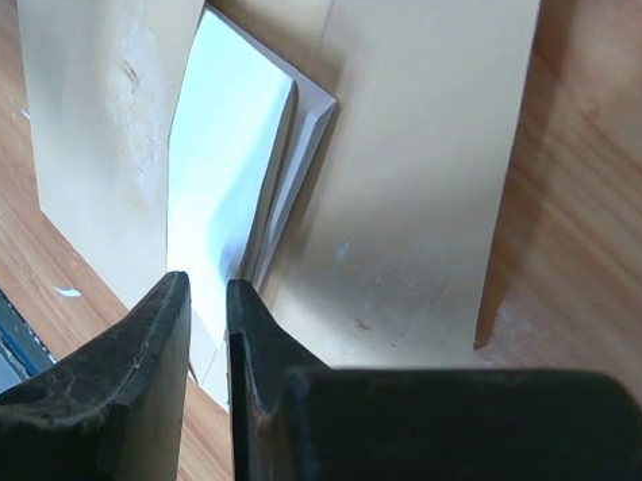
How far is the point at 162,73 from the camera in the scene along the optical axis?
135mm

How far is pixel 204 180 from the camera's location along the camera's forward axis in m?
0.14

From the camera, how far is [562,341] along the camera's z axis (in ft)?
0.38

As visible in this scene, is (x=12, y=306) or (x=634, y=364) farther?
(x=12, y=306)

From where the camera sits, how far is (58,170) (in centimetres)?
20.7

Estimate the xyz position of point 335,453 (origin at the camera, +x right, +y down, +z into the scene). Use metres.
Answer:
(0.001, 0.011, 0.032)

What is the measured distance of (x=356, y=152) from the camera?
11.7cm

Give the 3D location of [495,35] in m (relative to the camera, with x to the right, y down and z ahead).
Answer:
(0.026, -0.031, 0.090)

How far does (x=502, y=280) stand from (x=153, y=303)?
0.07 meters

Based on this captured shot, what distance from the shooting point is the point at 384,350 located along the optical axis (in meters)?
0.14

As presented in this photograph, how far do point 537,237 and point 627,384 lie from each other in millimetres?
31

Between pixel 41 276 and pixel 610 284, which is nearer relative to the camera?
pixel 610 284

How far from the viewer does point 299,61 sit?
0.373ft

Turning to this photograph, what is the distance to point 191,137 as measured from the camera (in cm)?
14.0

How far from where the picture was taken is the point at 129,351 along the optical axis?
9.0 cm

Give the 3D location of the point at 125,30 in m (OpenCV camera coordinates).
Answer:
(-0.049, -0.053, 0.137)

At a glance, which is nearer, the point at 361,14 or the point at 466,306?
the point at 361,14

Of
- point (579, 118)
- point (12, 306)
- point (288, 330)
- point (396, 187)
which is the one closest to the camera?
point (579, 118)

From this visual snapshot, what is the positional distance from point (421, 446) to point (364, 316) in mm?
108

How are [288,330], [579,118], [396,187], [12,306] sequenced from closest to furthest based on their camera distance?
[579,118] → [396,187] → [288,330] → [12,306]

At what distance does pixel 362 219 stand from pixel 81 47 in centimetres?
9.6

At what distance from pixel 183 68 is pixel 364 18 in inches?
1.93

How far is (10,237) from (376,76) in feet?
0.89
